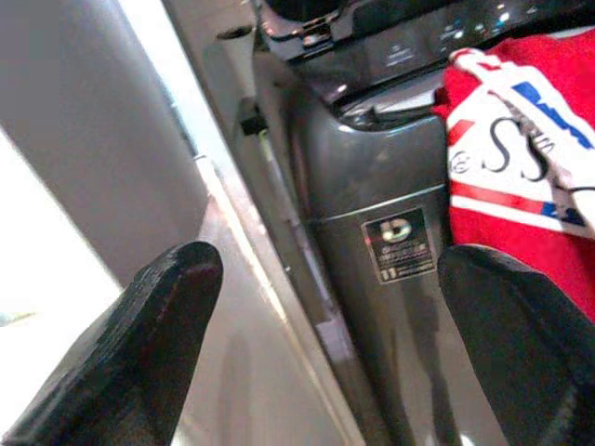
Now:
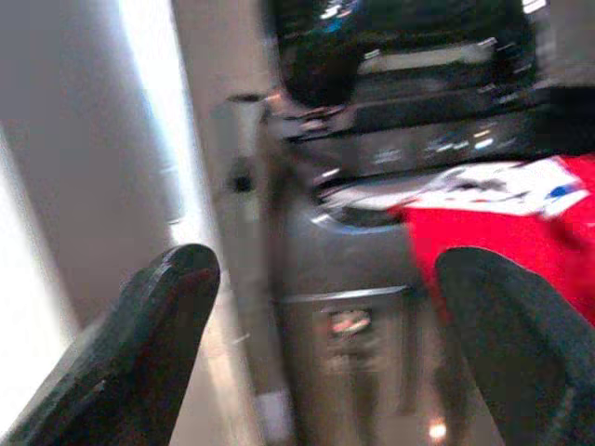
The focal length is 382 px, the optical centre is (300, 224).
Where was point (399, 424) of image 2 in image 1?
hidden
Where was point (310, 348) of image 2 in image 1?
[357, 265]
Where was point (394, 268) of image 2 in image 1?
[429, 165]
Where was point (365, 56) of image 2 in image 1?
out of view
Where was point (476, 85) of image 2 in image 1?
out of view
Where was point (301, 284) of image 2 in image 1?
[335, 203]
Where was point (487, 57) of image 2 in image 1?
out of view
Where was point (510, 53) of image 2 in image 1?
out of view
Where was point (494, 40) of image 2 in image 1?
out of view
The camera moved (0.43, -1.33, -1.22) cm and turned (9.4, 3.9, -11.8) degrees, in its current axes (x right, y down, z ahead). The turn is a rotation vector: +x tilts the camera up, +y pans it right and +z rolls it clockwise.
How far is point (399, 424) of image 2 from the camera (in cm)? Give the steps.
In image 1: hidden, so can't triangulate
Depth by eye ≈ 37.9 cm
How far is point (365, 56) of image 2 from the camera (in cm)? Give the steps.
In image 1: out of view, so can't triangulate
Depth by eye ≈ 57.0 cm
